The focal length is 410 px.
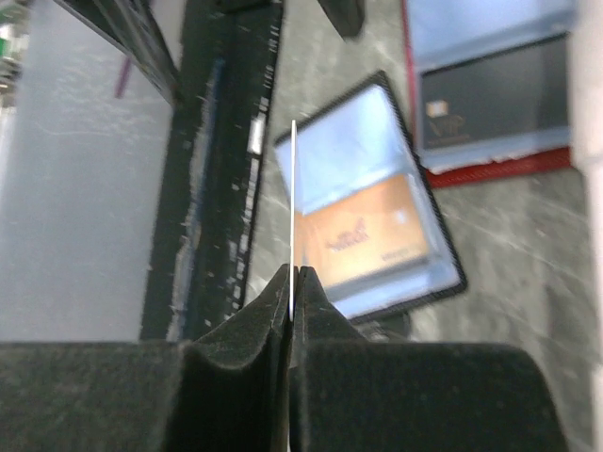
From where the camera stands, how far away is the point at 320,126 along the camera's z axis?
0.30m

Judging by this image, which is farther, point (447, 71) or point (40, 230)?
point (40, 230)

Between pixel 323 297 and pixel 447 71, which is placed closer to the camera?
pixel 323 297

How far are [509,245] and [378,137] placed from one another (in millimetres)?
107

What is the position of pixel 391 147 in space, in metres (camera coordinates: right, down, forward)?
(0.060, -0.052, 0.269)

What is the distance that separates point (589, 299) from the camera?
0.21 meters

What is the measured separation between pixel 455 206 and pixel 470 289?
51mm

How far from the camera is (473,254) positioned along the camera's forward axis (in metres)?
0.24

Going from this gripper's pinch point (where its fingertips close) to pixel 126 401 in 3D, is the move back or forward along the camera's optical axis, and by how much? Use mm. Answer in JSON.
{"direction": "back", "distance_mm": 118}

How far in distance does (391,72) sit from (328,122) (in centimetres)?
5.6

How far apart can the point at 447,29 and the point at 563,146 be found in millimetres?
105

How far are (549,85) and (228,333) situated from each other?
0.22 m

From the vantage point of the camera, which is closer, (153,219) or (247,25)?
(247,25)

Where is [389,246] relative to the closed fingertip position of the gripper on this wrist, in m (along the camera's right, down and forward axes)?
(0.057, -0.005, 0.106)

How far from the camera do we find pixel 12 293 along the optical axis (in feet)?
1.83

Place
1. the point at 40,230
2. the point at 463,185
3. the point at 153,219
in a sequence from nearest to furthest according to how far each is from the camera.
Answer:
the point at 463,185 → the point at 153,219 → the point at 40,230

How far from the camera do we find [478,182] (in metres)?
0.24

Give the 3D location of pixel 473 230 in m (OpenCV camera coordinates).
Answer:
(0.103, 0.002, 0.242)

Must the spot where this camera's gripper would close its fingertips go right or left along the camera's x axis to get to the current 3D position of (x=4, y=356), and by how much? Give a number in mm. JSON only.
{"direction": "left", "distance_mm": 22}

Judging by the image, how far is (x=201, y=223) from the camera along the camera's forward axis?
0.37m

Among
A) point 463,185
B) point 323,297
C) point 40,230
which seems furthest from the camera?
point 40,230

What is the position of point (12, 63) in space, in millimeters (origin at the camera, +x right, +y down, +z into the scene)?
(-447, -252, 638)

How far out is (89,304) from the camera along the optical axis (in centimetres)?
45.1

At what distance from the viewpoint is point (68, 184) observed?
508 millimetres

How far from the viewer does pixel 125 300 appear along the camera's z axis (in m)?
0.41

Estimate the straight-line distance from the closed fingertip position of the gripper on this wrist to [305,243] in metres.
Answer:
0.14

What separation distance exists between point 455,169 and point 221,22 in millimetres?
271
